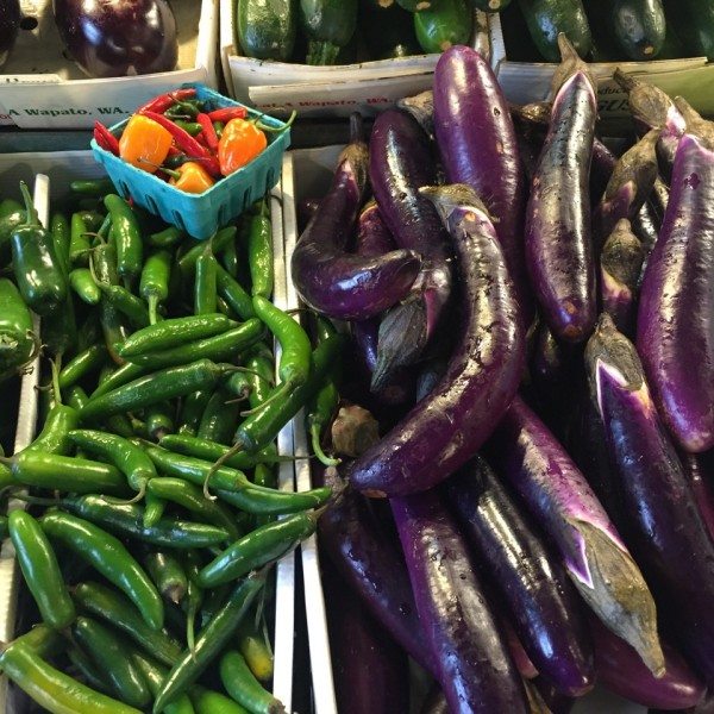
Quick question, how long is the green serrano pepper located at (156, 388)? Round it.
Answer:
~0.10 m
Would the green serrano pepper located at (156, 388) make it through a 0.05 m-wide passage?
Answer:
Yes
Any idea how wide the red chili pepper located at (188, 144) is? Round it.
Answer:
~0.01 m
